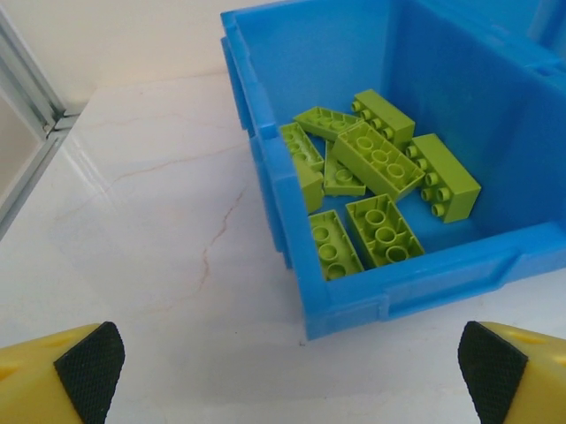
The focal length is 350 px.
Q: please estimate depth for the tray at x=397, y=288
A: approximately 0.169 metres
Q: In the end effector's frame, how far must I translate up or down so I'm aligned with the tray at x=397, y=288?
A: 0.035 metres down
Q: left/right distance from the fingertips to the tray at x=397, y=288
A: 0.054 metres to the right
